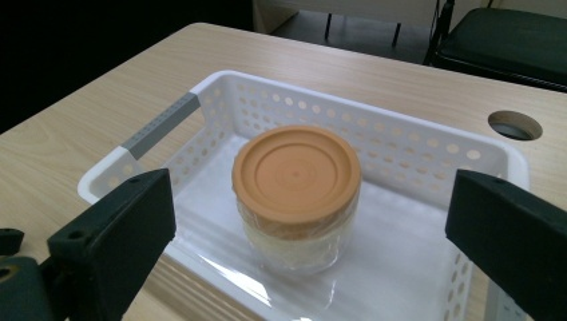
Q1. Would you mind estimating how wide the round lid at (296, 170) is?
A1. Something like 7.7 cm.

